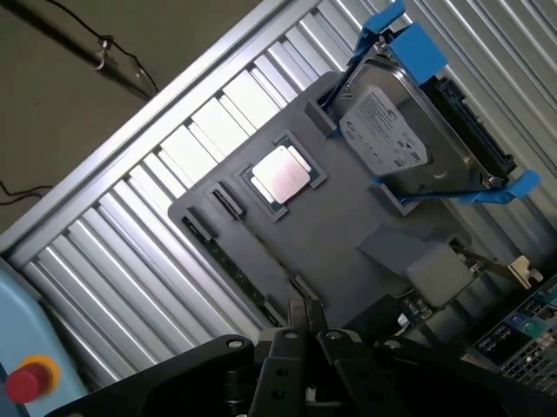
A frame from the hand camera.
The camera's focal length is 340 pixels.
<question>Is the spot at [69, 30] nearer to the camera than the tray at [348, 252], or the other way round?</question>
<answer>The tray at [348, 252]</answer>
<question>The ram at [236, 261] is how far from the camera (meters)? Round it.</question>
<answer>Approx. 0.32 m</answer>
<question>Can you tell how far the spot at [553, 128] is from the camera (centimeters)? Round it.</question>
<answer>Approx. 33 cm</answer>
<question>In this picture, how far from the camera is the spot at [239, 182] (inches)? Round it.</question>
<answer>Approx. 13 in</answer>
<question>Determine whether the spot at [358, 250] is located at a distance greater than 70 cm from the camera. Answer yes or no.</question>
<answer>No</answer>
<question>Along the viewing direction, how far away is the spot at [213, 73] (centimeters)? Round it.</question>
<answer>Approx. 33 cm</answer>
